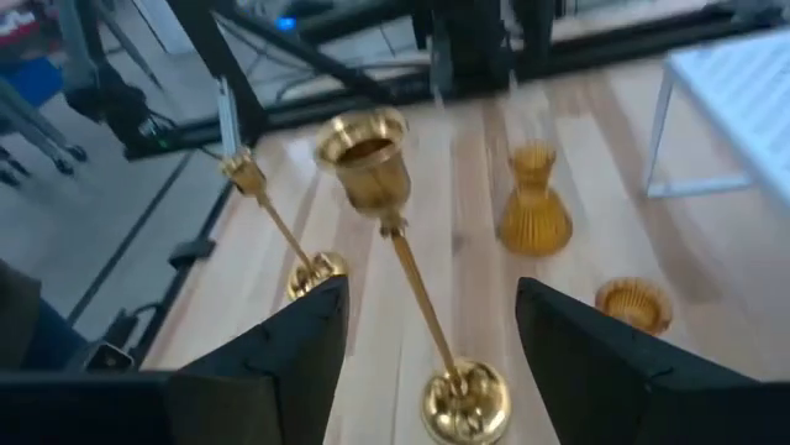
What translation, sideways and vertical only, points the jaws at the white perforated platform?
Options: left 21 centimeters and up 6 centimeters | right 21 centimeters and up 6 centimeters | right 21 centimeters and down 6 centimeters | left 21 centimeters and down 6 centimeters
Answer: right 21 centimeters and up 6 centimeters
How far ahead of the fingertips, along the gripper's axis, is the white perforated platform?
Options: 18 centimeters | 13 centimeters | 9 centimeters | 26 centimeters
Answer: 18 centimeters
